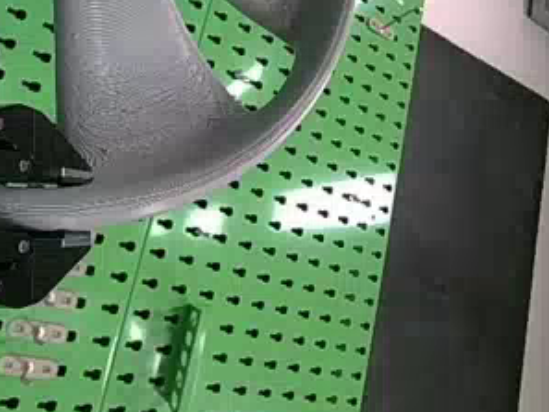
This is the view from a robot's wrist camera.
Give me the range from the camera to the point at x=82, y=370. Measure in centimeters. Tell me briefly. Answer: About 57 centimeters from the camera.
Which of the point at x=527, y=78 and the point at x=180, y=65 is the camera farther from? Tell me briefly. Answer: I'd go with the point at x=527, y=78.
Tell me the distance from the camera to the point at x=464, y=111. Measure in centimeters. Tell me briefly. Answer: It's about 110 centimeters away.
